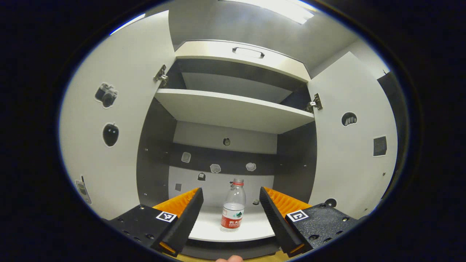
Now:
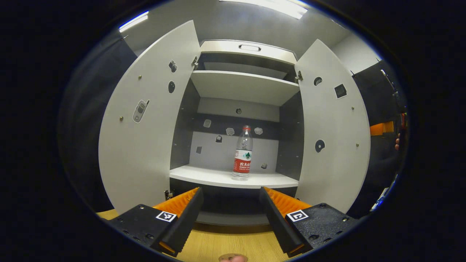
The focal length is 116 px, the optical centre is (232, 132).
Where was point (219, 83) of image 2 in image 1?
[200, 108]
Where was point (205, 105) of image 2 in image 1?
[183, 132]
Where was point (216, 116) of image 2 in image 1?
[198, 148]
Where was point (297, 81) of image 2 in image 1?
[311, 109]
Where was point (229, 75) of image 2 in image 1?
[214, 99]
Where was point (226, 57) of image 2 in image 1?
[213, 66]
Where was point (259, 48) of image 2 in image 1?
[261, 54]
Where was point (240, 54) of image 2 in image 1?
[234, 62]
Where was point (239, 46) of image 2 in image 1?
[234, 50]
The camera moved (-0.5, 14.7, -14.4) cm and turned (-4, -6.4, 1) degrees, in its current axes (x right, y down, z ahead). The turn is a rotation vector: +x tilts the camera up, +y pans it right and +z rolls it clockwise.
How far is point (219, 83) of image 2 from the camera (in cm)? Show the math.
Match in image 1: (200, 108)
Lens distortion: too large to triangulate
Estimated depth ≈ 49.0 cm
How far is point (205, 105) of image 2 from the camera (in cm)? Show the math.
Match in image 1: (183, 132)
Lens distortion: too large to triangulate
Estimated depth ≈ 64.7 cm
